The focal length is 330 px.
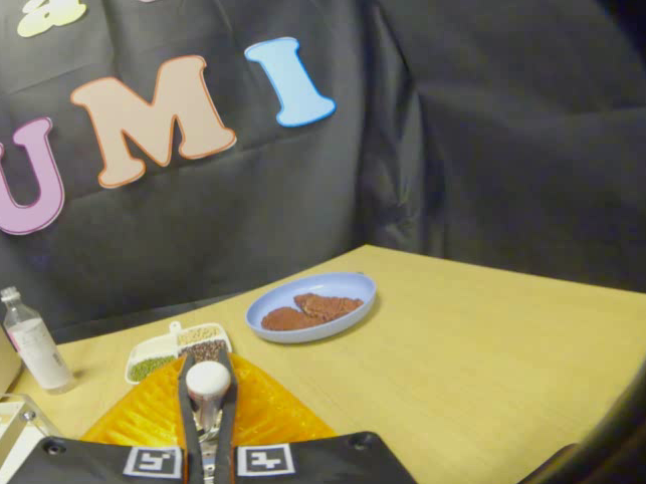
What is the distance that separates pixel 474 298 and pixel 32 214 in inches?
36.94

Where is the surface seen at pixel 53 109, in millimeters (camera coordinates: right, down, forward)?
(-640, -392, 552)

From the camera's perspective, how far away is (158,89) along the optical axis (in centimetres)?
65.2

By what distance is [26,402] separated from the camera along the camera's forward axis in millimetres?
188

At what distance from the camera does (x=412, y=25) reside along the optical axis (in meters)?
0.76

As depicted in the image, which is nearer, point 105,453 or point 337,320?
point 105,453

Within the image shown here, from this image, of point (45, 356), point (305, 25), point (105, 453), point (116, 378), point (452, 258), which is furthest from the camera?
point (452, 258)

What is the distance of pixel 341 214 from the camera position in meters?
0.80

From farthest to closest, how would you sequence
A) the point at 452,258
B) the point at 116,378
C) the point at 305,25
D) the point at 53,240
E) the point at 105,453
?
the point at 452,258
the point at 305,25
the point at 53,240
the point at 116,378
the point at 105,453

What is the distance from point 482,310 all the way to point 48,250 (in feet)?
2.95

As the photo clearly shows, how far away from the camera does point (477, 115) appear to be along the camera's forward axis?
75.9 cm

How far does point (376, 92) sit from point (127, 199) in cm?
73.0

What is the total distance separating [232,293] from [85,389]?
0.47 m

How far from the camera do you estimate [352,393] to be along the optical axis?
0.979 ft

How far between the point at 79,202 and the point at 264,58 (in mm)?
641

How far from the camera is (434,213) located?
897 mm

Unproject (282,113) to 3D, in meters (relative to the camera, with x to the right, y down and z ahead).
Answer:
(-0.082, -0.363, 0.760)

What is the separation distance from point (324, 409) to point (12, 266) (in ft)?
2.73

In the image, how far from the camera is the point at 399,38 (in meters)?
0.81

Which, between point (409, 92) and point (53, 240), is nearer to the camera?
point (53, 240)

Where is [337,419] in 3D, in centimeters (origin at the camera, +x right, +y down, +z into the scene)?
(2.7, 18.2, 26.2)

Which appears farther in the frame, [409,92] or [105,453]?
[409,92]

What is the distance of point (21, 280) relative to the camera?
1.871 ft
